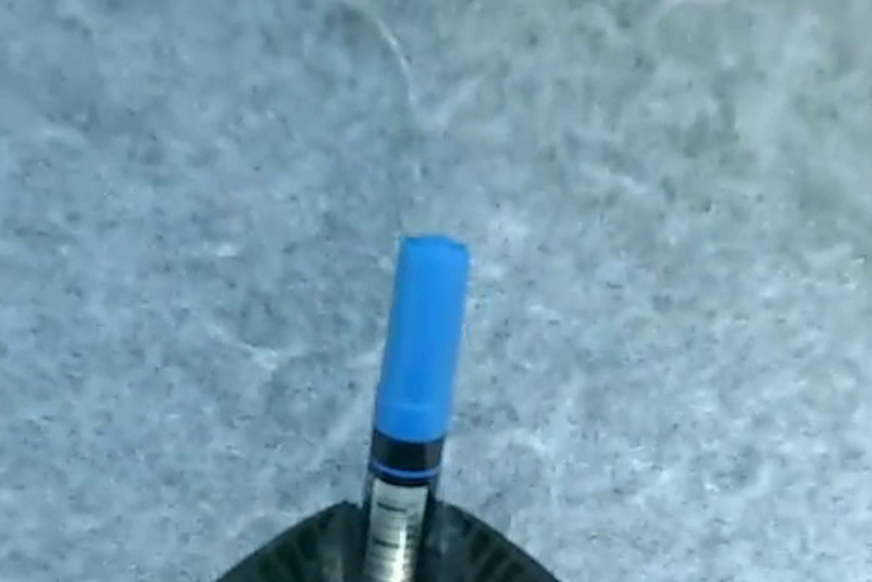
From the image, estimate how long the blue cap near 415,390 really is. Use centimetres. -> 2.9
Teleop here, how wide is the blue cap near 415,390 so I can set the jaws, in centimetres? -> 1.0
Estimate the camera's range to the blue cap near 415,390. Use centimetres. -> 11.5
